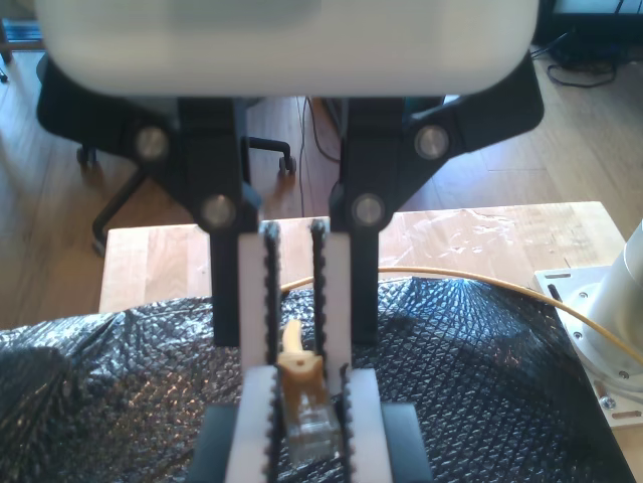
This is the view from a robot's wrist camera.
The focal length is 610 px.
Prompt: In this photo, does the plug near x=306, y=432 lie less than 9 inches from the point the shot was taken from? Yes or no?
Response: Yes.

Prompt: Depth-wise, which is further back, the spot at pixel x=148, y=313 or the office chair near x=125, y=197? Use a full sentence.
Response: Between the spot at pixel x=148, y=313 and the office chair near x=125, y=197, the more distant from the lens is the office chair near x=125, y=197.

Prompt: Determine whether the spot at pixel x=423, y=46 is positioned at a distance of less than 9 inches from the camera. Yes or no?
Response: Yes.

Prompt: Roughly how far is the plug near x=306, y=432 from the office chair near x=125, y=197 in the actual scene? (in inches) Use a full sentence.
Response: The 3D distance between the plug near x=306, y=432 and the office chair near x=125, y=197 comes to 60.4 inches.

